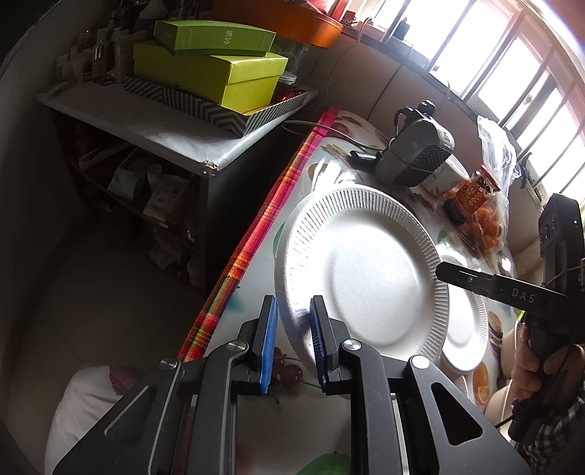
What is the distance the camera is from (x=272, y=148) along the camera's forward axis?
1.514 feet

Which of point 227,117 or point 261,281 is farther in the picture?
point 227,117

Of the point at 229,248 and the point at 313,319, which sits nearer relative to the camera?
the point at 313,319

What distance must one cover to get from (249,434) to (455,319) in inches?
11.02

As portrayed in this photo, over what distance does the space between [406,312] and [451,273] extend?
0.061m

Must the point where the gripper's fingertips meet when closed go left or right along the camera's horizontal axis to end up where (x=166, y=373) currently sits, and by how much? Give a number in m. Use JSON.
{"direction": "left", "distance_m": 0.042}

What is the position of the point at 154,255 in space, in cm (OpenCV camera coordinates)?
(-49.3, 3.5, 70.7)

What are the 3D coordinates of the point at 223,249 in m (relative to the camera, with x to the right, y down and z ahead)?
(-0.169, 0.008, 0.545)

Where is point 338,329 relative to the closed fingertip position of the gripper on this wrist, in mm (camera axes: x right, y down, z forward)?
(21, 2, -40)

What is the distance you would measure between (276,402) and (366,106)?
2.213 ft

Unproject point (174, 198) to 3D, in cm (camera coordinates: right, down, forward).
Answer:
(-25.3, -10.2, 43.8)

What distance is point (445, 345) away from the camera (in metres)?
0.202

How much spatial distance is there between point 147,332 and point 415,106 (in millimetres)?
1098

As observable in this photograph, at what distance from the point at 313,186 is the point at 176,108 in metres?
0.260

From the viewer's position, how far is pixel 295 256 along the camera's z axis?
13.5cm

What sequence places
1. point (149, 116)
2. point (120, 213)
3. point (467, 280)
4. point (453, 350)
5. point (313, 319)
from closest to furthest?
1. point (313, 319)
2. point (467, 280)
3. point (453, 350)
4. point (149, 116)
5. point (120, 213)

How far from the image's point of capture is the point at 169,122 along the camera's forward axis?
0.260m

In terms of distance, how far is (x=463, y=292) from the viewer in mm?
265

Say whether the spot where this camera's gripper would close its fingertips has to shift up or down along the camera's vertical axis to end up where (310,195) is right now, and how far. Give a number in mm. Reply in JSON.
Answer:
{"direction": "up", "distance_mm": 71}

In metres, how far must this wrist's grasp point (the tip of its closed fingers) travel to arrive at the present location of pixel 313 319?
0.031

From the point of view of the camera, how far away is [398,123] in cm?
31.0

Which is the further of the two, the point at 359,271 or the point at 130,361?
the point at 130,361

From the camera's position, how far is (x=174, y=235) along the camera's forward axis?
459 mm

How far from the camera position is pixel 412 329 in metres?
0.157

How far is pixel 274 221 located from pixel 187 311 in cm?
65.5

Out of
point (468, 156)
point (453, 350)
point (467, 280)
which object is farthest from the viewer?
point (468, 156)

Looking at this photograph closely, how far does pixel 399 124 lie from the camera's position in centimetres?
31.2
